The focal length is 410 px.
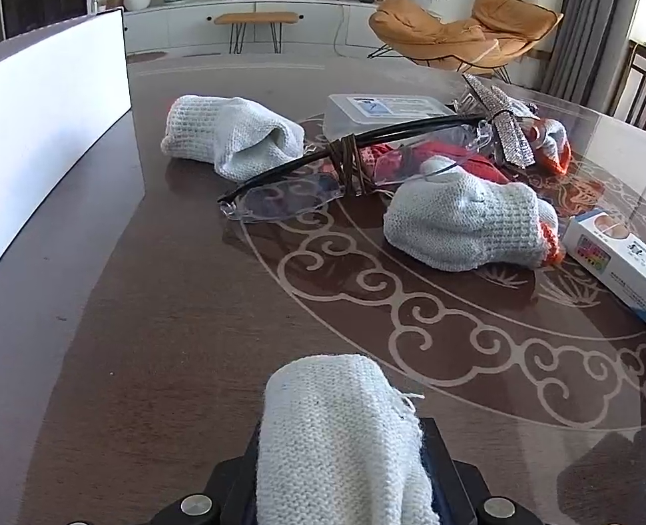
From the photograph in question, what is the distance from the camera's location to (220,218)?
215mm

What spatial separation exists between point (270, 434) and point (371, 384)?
2.8 centimetres

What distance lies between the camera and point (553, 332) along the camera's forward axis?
169 mm

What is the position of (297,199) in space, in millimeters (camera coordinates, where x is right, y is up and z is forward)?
(-14, 35, 229)

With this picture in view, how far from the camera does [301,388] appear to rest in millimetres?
99

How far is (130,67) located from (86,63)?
282mm

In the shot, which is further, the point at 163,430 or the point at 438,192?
the point at 438,192

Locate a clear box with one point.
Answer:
(385, 113)

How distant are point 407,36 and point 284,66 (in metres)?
1.43

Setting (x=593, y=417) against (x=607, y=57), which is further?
(x=607, y=57)

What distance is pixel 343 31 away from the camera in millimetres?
2415

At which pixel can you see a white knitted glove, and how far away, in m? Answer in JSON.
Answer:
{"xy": [345, 516], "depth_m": 0.071}

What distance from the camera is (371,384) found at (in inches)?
3.88

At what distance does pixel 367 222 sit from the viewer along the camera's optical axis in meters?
0.22

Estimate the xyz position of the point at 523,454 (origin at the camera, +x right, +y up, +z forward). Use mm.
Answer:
(73, -67, 124)

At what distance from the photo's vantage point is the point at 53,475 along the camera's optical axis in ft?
0.35

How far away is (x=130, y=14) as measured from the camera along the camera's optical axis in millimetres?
2262

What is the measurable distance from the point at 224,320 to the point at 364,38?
2.76 meters

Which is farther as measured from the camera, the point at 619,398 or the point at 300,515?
the point at 619,398
